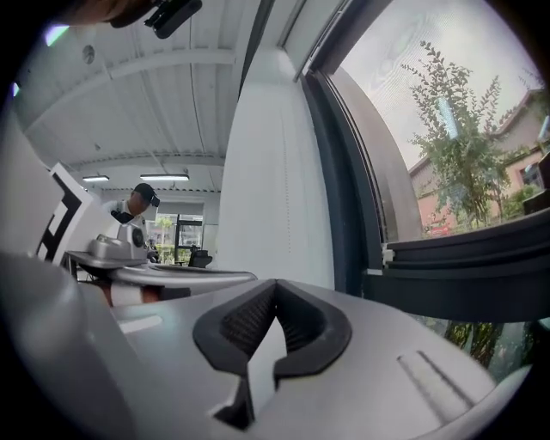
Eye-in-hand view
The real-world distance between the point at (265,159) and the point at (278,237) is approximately 16.4 centimetres.
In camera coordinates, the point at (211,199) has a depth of 375.6 centimetres.
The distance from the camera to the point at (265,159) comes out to 25.9 centimetres.
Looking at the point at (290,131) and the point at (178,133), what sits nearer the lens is the point at (290,131).
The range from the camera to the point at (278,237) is 23.2 centimetres.
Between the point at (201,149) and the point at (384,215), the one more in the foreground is the point at (384,215).
